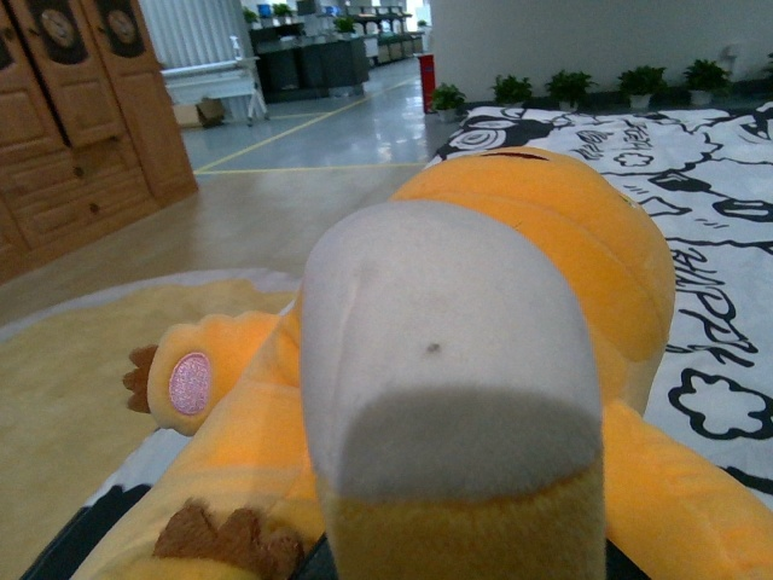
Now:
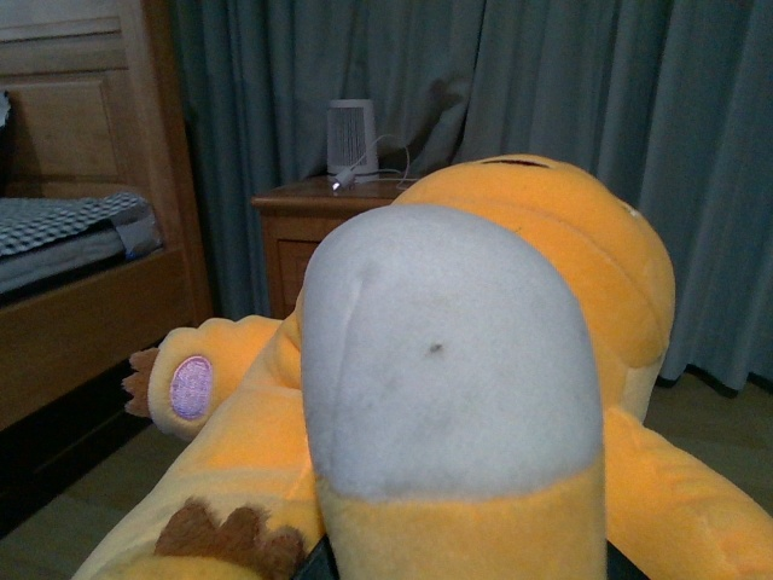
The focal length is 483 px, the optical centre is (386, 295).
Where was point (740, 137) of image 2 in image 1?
out of view
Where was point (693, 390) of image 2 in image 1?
out of view
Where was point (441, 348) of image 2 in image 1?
moved
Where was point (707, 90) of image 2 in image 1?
out of view
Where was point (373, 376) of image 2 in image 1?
moved
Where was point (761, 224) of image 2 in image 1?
out of view
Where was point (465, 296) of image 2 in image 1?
moved
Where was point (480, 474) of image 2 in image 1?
moved
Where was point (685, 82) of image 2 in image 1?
out of view
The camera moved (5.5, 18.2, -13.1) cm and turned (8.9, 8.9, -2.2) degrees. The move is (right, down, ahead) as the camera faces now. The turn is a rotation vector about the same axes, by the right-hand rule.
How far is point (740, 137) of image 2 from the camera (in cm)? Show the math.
Same point in image 1: out of view, so can't triangulate
Estimated depth ~ 101.2 cm
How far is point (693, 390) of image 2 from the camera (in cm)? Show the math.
Same point in image 1: out of view, so can't triangulate
Estimated depth ~ 100.7 cm
